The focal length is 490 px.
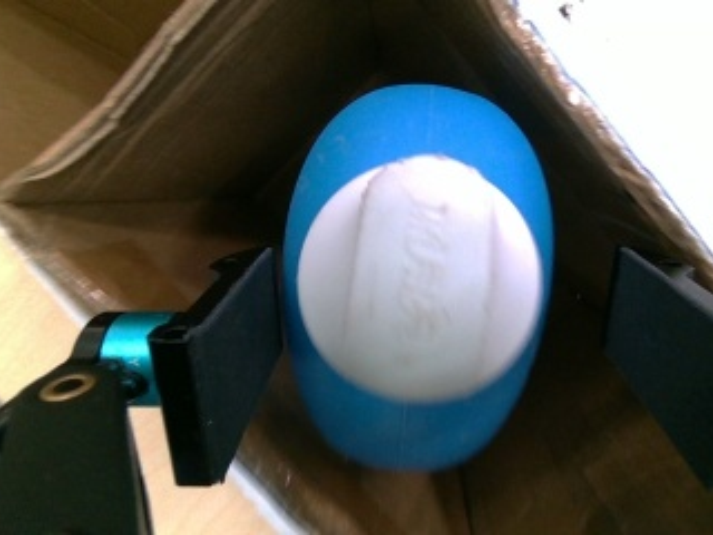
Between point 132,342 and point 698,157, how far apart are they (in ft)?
0.892

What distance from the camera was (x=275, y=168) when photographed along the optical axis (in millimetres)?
263

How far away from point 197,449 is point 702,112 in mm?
277

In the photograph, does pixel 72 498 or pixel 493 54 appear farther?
pixel 493 54

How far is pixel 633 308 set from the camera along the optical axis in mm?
89

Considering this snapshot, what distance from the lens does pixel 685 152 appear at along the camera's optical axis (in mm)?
234

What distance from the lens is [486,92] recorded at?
0.139 m

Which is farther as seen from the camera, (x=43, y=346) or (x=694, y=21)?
(x=43, y=346)

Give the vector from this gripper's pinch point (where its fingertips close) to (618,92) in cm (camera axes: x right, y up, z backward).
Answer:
(11.4, 9.7, -12.3)

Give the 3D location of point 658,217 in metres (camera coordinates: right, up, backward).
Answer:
(0.067, 0.011, -0.101)

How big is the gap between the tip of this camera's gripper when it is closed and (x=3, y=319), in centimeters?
29.7

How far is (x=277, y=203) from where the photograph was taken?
270mm

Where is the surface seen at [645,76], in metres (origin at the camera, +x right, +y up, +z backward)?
(0.147, 0.097, -0.233)

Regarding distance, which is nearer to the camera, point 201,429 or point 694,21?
point 201,429

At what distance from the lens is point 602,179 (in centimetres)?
11.0

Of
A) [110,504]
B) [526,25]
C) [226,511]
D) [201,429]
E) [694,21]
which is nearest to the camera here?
[110,504]

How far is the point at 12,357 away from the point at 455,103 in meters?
0.315

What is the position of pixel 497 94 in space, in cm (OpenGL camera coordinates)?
(4.0, 4.8, -13.2)

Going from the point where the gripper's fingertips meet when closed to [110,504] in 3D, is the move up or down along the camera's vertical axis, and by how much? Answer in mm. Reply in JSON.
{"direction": "down", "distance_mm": 16}

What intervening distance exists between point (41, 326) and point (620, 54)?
35.5 cm

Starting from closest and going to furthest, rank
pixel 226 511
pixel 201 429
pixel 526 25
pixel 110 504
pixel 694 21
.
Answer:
pixel 110 504 → pixel 201 429 → pixel 526 25 → pixel 694 21 → pixel 226 511

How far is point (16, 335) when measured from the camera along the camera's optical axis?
0.303 m

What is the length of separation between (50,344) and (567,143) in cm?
30.7

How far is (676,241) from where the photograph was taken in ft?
0.295

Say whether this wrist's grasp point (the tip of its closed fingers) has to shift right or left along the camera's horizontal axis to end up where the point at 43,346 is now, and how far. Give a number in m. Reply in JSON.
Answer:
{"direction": "left", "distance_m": 0.204}

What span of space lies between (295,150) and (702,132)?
0.213 meters

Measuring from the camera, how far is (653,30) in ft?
0.754
